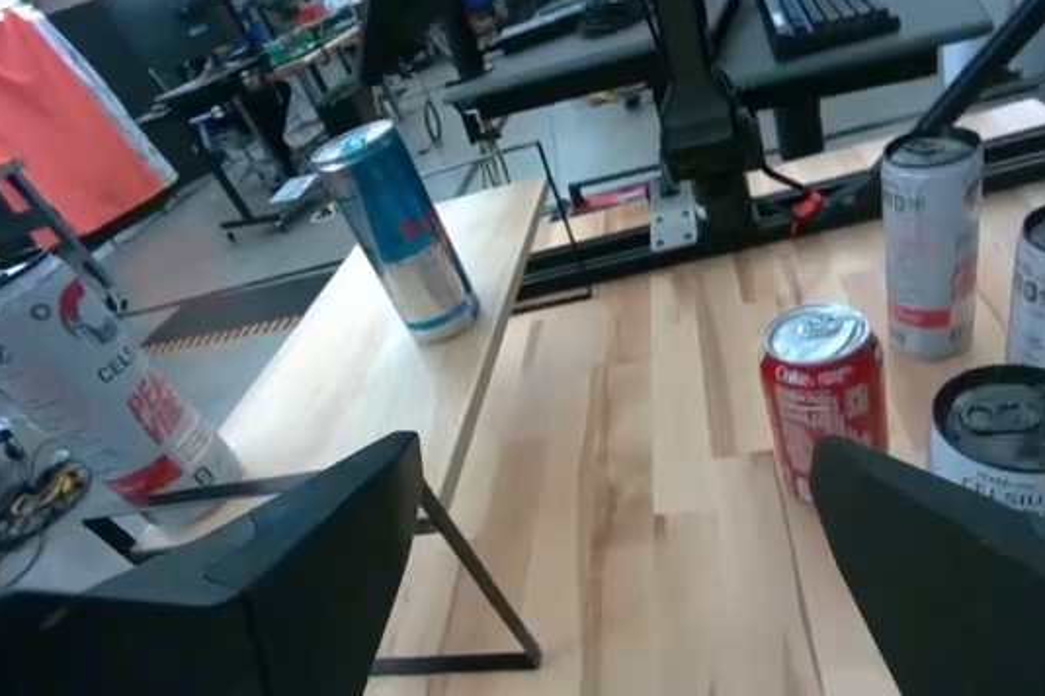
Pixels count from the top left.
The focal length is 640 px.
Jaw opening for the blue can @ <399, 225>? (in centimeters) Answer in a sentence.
The blue can @ <399, 225> measures 5.1 centimeters across.

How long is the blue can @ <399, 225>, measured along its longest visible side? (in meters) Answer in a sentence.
In real life, the blue can @ <399, 225> is about 0.138 meters long.

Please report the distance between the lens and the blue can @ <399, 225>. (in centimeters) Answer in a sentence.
Seen from the camera, the blue can @ <399, 225> lies at a depth of 38.7 centimeters.

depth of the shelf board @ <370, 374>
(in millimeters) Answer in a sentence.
The range from the camera to the shelf board @ <370, 374> is 424 millimeters.

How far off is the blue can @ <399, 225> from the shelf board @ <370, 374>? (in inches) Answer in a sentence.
From the shelf board @ <370, 374> to the blue can @ <399, 225> it is 4.1 inches.

